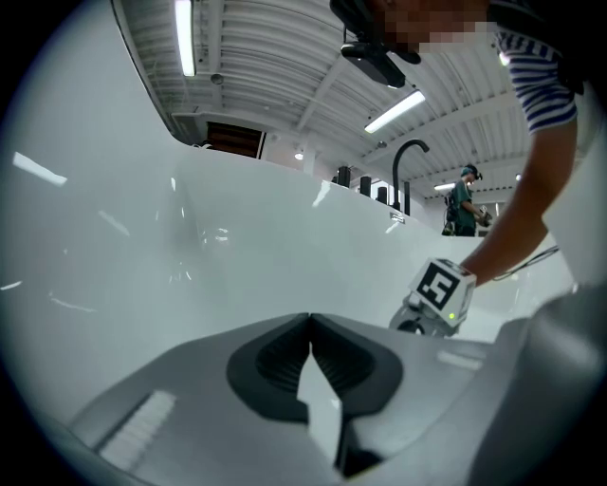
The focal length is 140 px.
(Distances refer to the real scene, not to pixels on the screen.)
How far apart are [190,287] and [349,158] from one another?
3.898 m

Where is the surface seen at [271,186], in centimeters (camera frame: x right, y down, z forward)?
(-7.8, -12.8, 31.3)

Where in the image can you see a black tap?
(395, 176)

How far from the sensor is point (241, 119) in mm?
2152

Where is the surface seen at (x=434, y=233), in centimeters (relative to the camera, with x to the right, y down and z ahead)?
(78.3, -5.0, 69.5)

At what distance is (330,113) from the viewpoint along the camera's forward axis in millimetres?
2206

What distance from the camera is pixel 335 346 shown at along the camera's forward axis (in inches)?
2.95

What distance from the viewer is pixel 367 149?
3.041m

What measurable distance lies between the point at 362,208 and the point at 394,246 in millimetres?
199

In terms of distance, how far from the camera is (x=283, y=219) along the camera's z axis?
1.038 feet

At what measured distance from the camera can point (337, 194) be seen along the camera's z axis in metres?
0.390

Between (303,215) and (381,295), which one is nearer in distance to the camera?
(303,215)

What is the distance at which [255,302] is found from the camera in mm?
272

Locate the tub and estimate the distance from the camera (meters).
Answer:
(237, 257), 0.268 meters

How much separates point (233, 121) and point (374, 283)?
3.530m

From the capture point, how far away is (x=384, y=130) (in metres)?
2.345

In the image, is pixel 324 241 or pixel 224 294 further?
pixel 324 241

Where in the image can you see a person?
[466,199]

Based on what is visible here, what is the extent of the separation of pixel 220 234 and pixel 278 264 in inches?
5.23

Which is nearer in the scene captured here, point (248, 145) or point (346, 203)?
point (346, 203)
